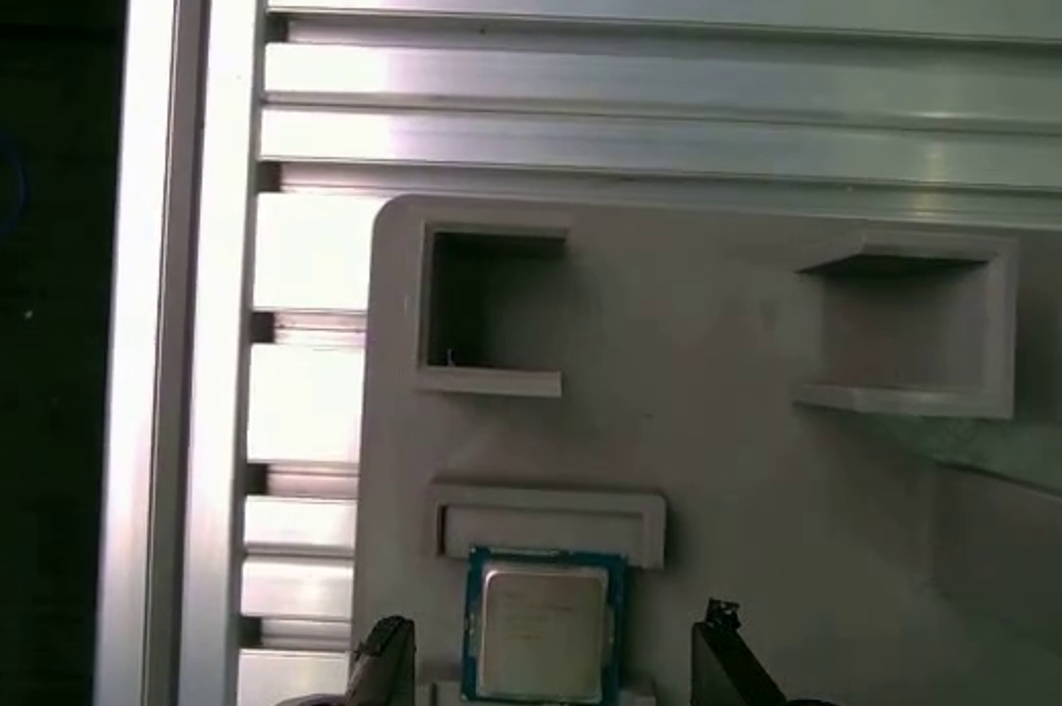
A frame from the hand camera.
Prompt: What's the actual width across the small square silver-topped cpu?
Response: roughly 34 millimeters

